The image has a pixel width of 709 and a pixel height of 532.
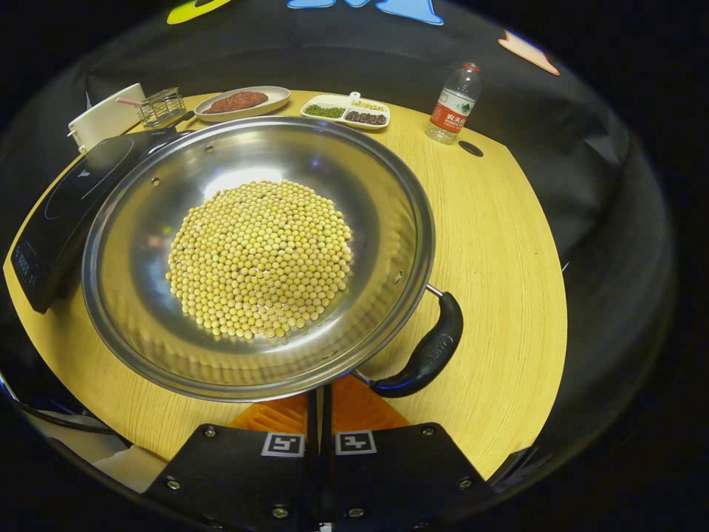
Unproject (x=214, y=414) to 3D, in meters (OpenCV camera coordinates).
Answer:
(-0.102, 0.133, 0.126)

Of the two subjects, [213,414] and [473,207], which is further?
[473,207]

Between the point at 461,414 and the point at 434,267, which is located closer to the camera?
the point at 461,414

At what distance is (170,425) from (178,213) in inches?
8.84

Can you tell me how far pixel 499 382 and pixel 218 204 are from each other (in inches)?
13.60

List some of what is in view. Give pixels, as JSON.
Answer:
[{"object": "steel bean-filled pot", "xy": [258, 254]}]

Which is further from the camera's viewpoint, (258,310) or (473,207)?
(473,207)

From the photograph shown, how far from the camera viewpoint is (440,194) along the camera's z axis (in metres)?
0.30

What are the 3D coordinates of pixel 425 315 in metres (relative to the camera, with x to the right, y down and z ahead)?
(0.064, 0.048, 0.201)

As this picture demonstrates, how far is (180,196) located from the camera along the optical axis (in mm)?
175

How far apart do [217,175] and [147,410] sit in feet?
0.88

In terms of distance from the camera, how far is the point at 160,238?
160mm

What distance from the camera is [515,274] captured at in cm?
25.7

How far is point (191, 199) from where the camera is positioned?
0.18 m

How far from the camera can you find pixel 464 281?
0.773 ft

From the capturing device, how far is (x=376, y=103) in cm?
40.5

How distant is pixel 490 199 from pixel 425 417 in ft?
1.12

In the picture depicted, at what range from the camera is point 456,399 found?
0.17 meters
